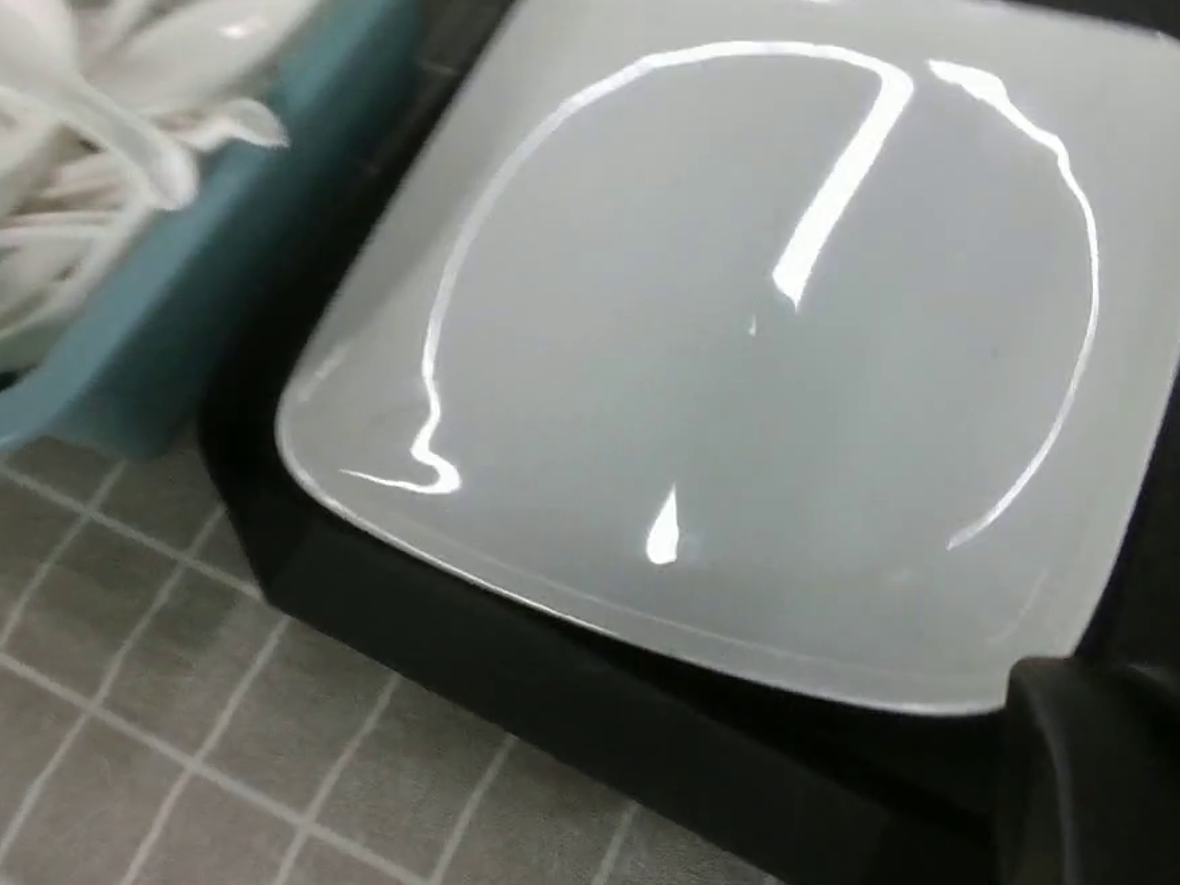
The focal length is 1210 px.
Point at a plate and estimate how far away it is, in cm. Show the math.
Pixel: (743, 356)
Opposite edges: (395, 197), (1161, 416)
Size in the image = √((1161 − 395)² + (416 − 197)²) = 797 px
True size ≈ 24.6 cm
Distance = focal length × true size / size in the image = 1210 × 24.6 / 797 = 37.3 cm
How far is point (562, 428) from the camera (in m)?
0.370
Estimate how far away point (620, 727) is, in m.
0.309
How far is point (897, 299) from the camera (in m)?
0.379
